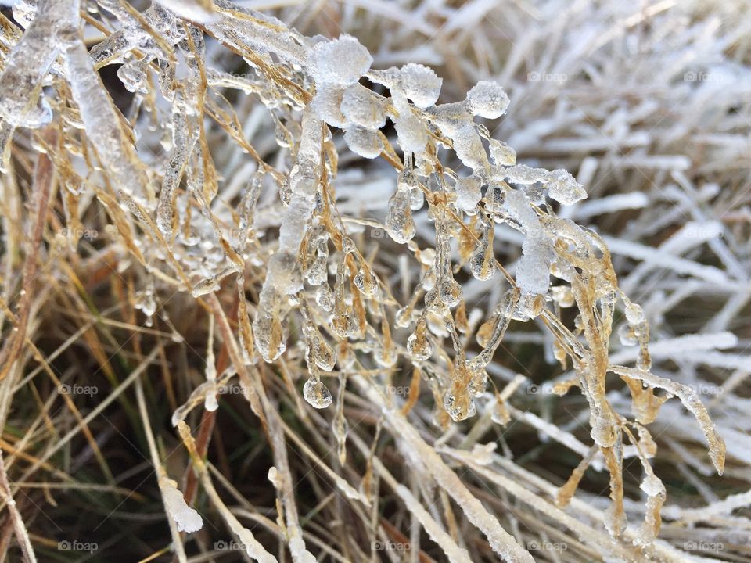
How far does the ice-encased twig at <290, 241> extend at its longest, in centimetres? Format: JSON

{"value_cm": 4.1}

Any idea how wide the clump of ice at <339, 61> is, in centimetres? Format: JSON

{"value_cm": 1.0}

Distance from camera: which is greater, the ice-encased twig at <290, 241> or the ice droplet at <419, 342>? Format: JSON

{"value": "ice droplet"}

